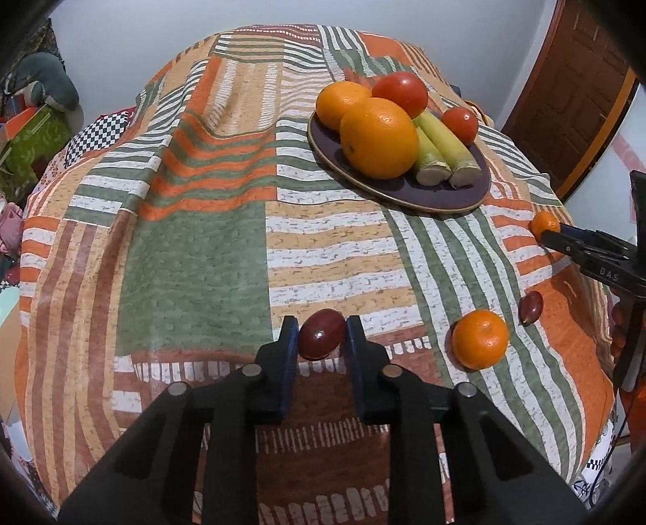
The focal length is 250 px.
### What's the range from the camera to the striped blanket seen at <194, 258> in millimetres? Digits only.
140

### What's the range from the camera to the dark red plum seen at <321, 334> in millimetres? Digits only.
112

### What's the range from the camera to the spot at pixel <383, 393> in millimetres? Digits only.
71

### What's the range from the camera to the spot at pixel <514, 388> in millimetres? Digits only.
107

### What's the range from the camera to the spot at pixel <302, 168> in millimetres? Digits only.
191

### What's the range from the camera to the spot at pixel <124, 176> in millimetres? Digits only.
157

